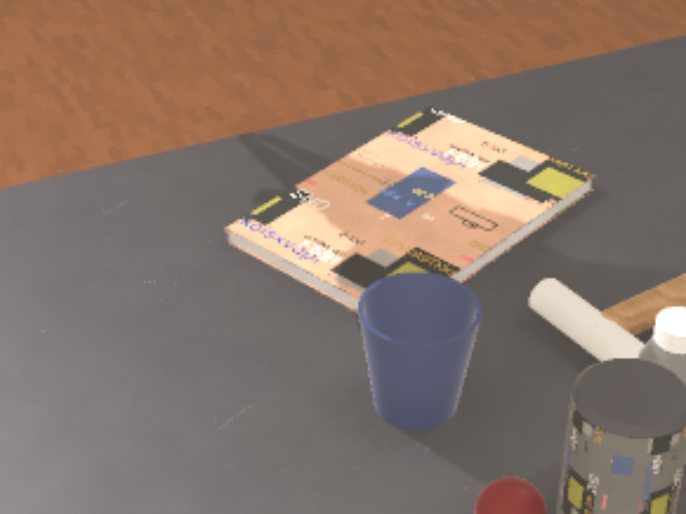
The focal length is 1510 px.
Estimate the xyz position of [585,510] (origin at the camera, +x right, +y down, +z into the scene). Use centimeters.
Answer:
(13.7, 14.3, 86.6)

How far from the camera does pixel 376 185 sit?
3.986 ft

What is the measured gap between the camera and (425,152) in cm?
125.5

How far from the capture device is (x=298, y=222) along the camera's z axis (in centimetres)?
117.1

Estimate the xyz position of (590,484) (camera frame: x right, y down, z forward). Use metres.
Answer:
(0.137, 0.127, 0.853)

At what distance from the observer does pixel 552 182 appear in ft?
3.995

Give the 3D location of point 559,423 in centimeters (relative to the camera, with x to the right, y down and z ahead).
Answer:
(14.2, 10.9, 100.7)

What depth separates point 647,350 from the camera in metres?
0.944

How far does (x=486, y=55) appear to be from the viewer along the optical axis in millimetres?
2893

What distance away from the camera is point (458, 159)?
124.6 cm

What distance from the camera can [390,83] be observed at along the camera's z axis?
9.208 ft

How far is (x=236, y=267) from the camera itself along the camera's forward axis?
114.7 cm
